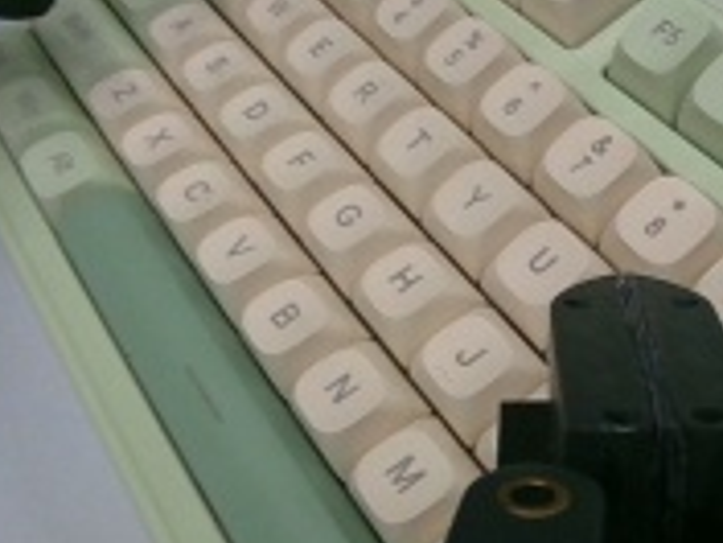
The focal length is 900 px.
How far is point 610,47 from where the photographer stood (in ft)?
0.558

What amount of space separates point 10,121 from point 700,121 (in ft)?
0.494

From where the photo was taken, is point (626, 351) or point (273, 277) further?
point (273, 277)

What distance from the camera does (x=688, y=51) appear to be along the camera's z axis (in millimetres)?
150

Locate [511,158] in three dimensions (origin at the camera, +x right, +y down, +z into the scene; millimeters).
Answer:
(27, -21, 161)

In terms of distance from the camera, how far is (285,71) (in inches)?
7.81

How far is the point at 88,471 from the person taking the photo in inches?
7.48

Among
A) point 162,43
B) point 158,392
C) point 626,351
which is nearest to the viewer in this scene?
point 626,351

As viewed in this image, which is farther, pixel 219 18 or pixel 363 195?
pixel 219 18

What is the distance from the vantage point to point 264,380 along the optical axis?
159mm

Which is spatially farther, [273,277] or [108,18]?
[108,18]

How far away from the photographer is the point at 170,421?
157mm

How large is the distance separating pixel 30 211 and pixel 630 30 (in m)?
0.128

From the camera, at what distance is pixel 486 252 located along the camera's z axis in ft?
0.501

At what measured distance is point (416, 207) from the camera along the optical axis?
16.6cm

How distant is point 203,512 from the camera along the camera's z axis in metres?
0.149

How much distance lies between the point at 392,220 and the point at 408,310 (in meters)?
0.021

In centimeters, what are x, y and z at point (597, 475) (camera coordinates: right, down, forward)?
(2.0, 1.7, 7.3)

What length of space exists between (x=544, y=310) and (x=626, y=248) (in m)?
0.017

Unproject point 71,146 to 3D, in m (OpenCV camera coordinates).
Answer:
(-0.059, -0.026, 0.204)

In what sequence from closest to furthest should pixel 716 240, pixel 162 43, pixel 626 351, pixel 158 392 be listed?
pixel 626 351
pixel 716 240
pixel 158 392
pixel 162 43

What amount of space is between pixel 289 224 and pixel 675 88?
76mm
